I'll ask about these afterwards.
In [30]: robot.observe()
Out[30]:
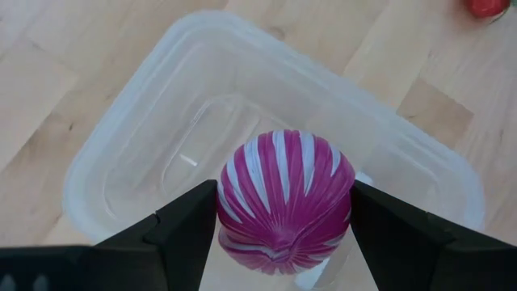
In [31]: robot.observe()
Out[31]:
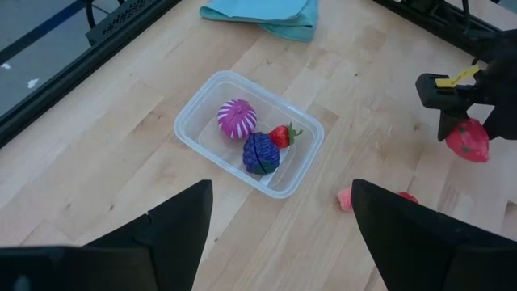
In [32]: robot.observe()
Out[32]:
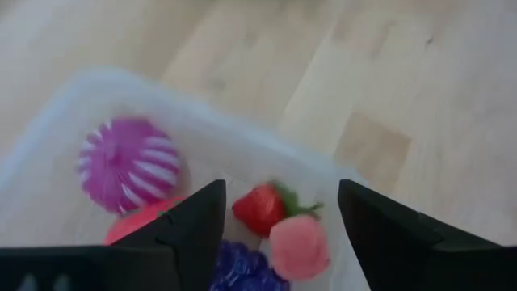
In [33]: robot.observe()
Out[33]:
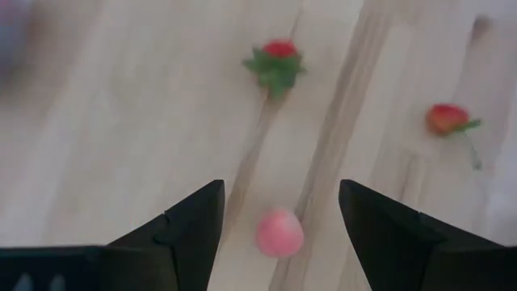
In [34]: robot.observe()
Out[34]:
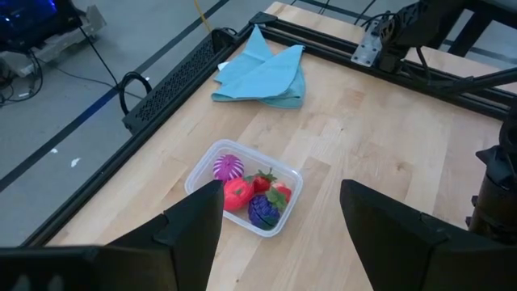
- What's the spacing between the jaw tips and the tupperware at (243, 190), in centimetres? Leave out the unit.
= 31.7
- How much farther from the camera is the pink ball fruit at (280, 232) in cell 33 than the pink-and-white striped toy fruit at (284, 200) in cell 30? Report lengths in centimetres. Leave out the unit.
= 7.1
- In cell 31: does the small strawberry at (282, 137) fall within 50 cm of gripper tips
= yep
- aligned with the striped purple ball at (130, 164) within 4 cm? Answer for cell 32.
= nope
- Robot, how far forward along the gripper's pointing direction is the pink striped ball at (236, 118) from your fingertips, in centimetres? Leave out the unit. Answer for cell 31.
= 24.4
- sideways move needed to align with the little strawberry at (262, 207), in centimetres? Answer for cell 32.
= left: 0.9
